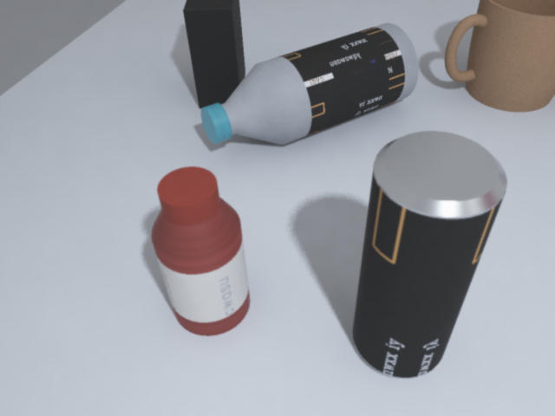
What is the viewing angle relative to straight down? Approximately 46°
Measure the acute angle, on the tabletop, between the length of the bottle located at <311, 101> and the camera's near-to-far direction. Approximately 62°
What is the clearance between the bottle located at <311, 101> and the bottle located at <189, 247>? Approximately 10.7 centimeters
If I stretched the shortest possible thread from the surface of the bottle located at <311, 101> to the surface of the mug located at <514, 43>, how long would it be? Approximately 3.2 centimeters
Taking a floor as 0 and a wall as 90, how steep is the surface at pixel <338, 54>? Approximately 18°
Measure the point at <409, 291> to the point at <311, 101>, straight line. Approximately 21.4 centimeters
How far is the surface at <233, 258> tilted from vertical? Approximately 1°
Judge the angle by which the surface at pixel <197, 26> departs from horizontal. Approximately 90°
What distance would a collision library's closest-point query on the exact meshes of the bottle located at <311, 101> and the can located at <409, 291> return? Approximately 15.5 centimeters
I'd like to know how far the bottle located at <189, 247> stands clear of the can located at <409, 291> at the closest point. Approximately 6.5 centimeters
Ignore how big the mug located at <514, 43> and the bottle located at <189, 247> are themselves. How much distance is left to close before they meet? Approximately 27.1 centimeters
